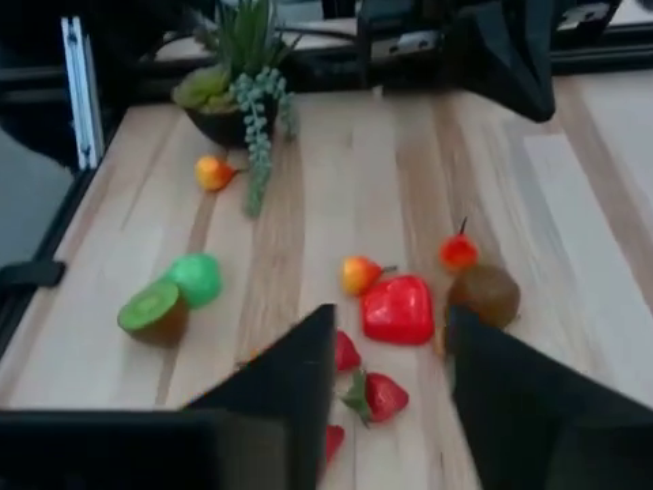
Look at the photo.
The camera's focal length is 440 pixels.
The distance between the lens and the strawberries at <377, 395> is 10.8 in.
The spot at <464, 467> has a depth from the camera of 10.5 in.
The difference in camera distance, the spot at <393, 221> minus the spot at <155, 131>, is -5.0 in.
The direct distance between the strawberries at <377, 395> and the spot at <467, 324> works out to 7.9 in.
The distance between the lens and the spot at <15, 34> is 23.3 in.
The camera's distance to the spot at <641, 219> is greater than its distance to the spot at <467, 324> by 10.8 in.
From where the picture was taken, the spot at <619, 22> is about 21.8 in away.
